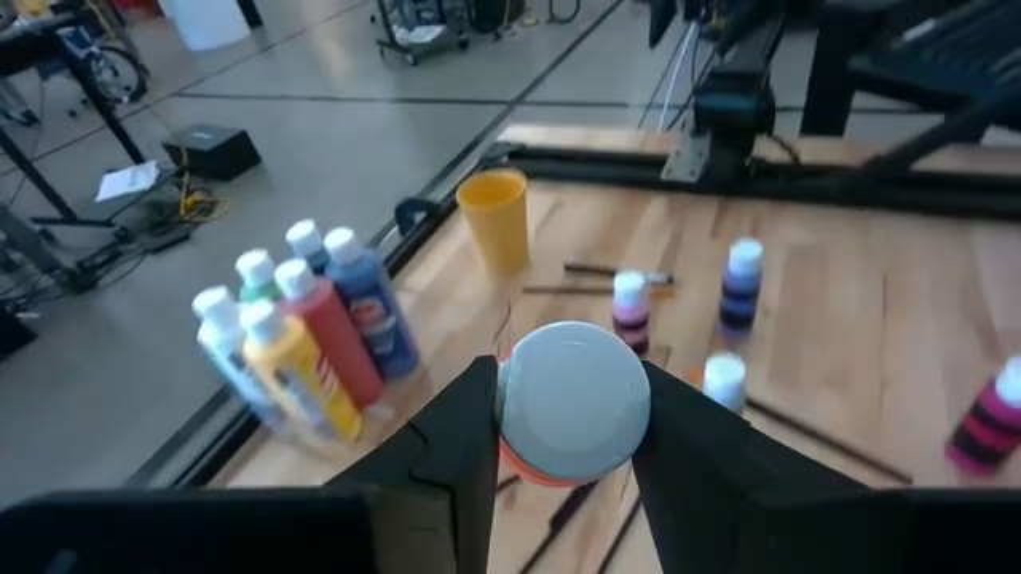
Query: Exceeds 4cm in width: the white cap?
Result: No.
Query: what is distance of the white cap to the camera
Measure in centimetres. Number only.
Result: 8.8
